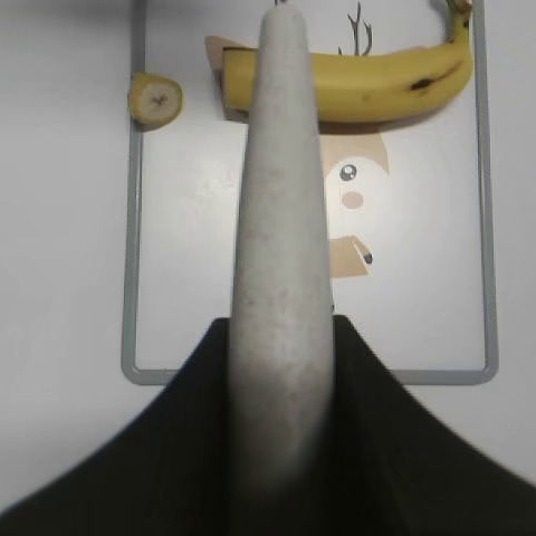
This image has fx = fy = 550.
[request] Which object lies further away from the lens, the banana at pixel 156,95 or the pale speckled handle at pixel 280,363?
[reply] the banana
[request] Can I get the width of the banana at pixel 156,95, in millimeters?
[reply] 30 millimeters
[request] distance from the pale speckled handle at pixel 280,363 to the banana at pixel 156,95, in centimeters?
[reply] 26 centimeters
